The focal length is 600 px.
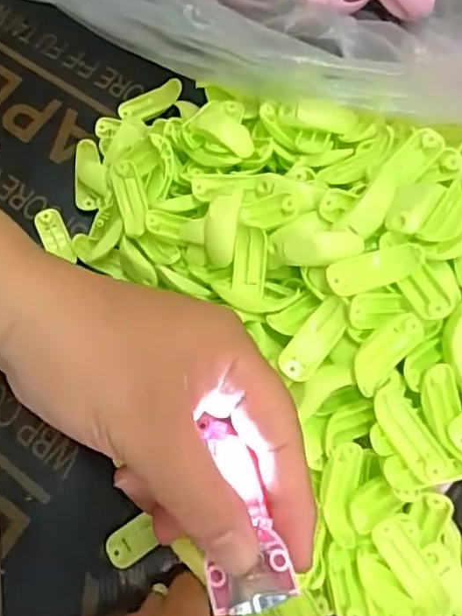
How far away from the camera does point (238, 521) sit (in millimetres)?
220

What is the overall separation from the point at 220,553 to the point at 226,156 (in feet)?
0.61

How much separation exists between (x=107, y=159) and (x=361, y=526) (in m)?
0.23

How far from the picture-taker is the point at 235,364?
0.735 feet

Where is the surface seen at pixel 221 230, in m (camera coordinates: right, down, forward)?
(-0.006, -0.040, 0.298)

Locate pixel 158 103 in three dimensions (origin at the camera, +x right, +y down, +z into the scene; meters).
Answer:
(-0.046, -0.129, 0.362)

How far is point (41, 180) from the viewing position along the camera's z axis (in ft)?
1.14

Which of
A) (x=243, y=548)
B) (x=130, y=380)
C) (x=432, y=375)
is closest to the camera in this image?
(x=130, y=380)

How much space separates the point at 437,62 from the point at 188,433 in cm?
23.6

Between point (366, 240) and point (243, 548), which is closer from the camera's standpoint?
point (243, 548)

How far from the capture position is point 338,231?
0.930 ft

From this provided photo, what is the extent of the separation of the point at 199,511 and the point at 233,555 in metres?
0.02

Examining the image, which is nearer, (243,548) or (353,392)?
(243,548)

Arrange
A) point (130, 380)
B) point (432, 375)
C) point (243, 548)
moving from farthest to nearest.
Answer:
point (432, 375), point (243, 548), point (130, 380)

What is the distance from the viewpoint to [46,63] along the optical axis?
367mm

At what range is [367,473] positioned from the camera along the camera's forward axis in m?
0.30

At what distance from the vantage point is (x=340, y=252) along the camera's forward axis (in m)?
0.28

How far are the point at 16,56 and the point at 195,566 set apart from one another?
1.039ft

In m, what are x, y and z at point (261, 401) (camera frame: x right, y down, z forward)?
(0.009, 0.032, 0.228)

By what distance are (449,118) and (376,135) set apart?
0.03m

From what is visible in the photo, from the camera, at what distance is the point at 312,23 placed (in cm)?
33.1

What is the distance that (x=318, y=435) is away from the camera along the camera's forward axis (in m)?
0.29

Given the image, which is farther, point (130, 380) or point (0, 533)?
point (0, 533)
